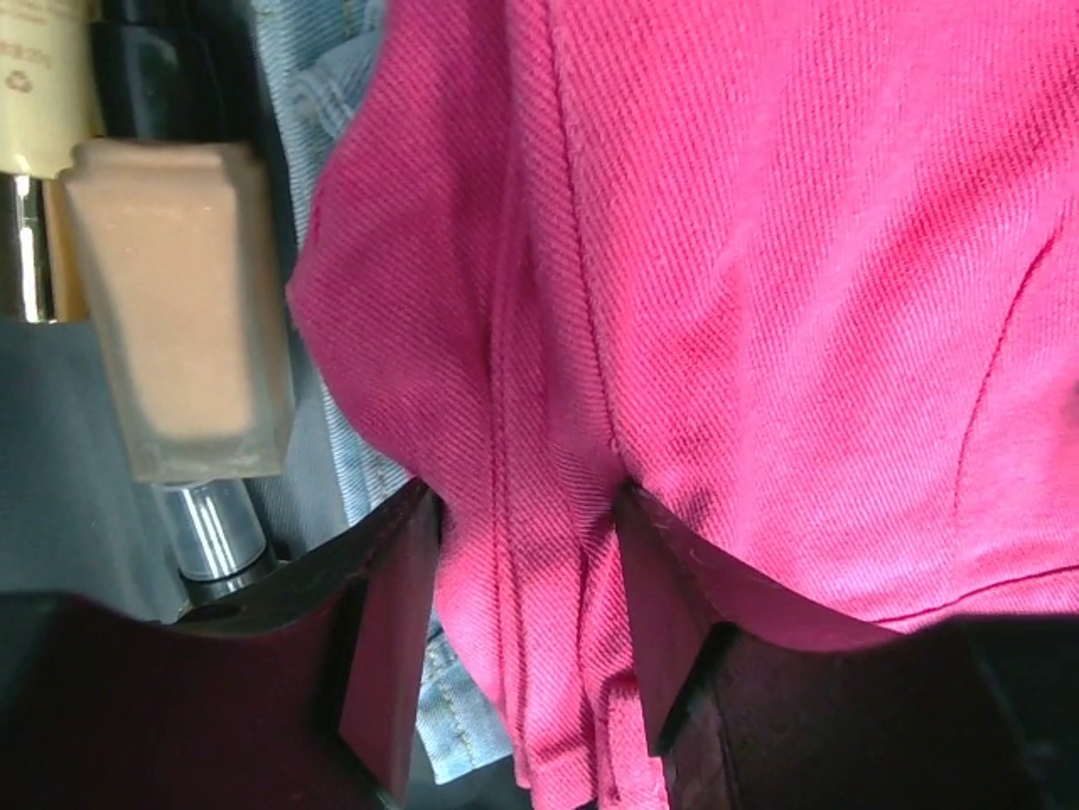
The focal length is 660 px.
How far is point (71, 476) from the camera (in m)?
0.157
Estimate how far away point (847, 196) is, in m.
0.127
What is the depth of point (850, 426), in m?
0.153
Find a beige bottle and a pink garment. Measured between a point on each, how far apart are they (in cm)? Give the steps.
Beige bottle: pixel (177, 304), depth ≈ 13.1 cm
Pink garment: pixel (759, 253), depth ≈ 12.8 cm
Offset in the image plane ≈ 11.6 cm
Depth offset = 13.1 - 12.8 = 0.3 cm
Total distance = √(offset in the image plane² + depth offset²) = √(11.6² + 0.3²) = 11.6 cm
